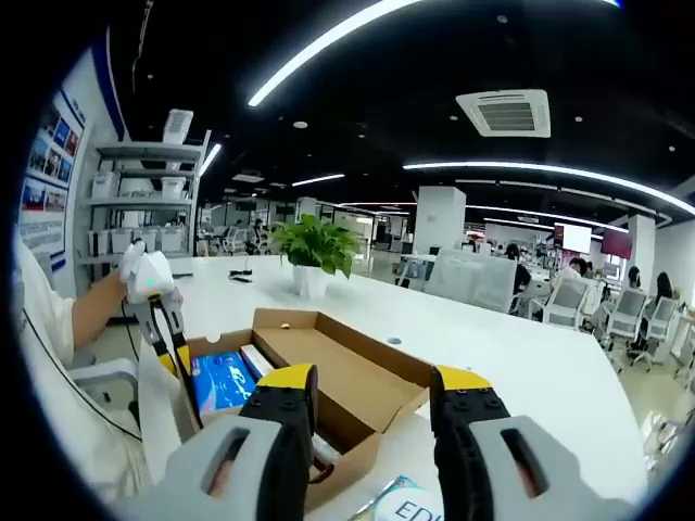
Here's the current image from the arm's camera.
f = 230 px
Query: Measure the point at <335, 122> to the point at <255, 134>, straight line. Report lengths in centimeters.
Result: 148 cm
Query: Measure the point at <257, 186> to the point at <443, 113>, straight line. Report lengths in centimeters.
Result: 459 cm
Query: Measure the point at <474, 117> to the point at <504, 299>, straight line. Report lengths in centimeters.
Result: 216 cm
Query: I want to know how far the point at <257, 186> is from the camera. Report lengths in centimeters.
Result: 504 cm
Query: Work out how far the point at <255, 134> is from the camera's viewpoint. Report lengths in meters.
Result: 3.16 m
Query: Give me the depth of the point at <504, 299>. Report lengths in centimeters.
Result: 94 cm
